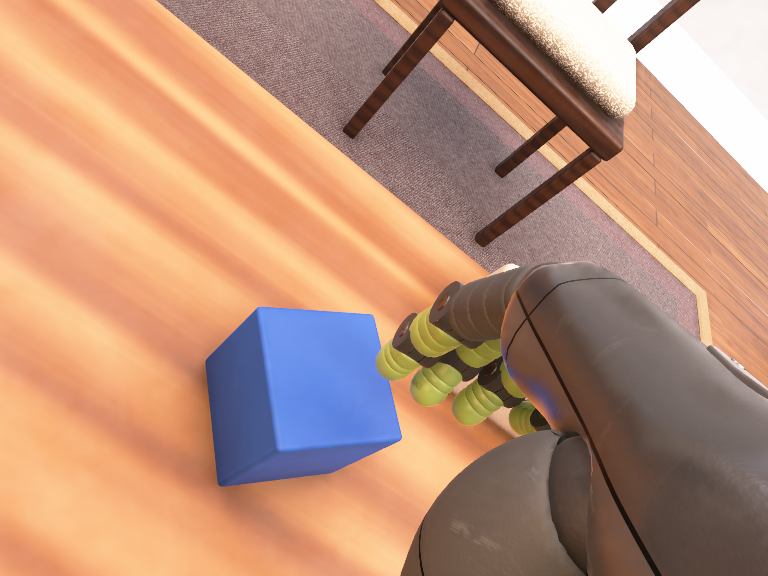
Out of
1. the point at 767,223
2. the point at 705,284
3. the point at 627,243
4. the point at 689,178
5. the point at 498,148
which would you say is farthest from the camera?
the point at 767,223

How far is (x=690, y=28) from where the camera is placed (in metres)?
5.11

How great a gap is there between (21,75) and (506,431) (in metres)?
0.32

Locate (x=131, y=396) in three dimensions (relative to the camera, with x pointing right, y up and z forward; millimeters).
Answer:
(-105, -45, 247)

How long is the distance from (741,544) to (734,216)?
157.37 inches

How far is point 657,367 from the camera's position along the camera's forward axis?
94 mm

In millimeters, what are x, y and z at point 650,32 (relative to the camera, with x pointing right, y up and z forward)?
(733, 703, 1635)

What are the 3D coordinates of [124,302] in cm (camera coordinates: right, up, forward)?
(-11.5, -0.6, 26.4)

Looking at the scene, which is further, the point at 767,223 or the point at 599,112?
the point at 767,223

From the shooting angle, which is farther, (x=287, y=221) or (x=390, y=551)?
(x=287, y=221)

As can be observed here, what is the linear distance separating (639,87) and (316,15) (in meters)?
2.49

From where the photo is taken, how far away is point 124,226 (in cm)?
28.1

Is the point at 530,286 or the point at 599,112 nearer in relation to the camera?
the point at 530,286

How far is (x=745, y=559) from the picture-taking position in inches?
2.57

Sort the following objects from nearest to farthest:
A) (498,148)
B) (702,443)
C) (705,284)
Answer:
(702,443)
(498,148)
(705,284)

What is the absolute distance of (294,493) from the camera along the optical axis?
0.27 m

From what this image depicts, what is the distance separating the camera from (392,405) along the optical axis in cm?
25.0

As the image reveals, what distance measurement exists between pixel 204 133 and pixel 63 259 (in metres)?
0.12

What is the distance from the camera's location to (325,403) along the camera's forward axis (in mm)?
231

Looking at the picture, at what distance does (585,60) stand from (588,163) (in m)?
0.25

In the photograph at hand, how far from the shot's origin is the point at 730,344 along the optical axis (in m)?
2.59

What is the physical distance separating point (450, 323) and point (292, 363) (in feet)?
0.26

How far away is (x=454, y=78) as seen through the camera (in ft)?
7.20
